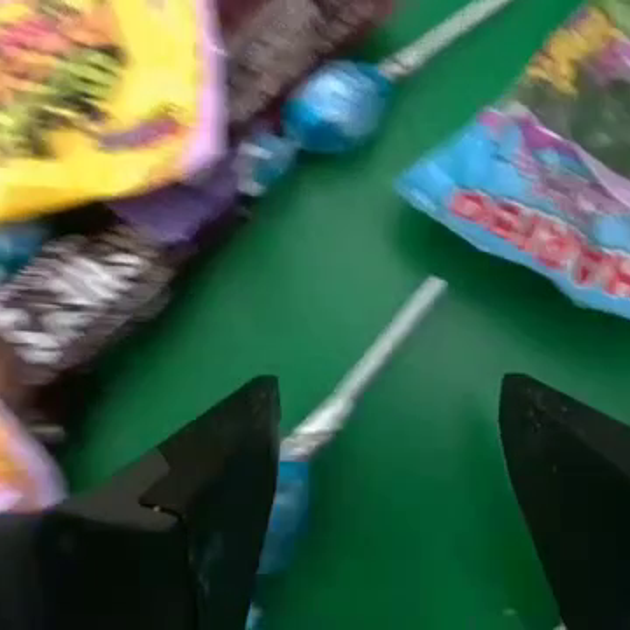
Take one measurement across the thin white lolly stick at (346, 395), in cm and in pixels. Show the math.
Real size ≈ 5.4 cm
Opposite edges: (292, 457), (446, 282)
Apparent size = √((446 − 292)² + (457 − 282)²) = 233 px
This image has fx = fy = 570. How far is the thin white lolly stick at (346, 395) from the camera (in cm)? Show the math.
Distance from the camera = focal length × real size ÷ apparent size = 570 × 5.4 ÷ 233 = 13.2 cm
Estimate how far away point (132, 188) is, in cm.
11.9
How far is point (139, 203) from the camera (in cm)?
13.4
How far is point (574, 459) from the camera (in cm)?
8.0
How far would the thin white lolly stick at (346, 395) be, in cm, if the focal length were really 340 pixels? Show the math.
Distance from the camera = focal length × real size ÷ apparent size = 340 × 5.4 ÷ 233 = 7.9 cm
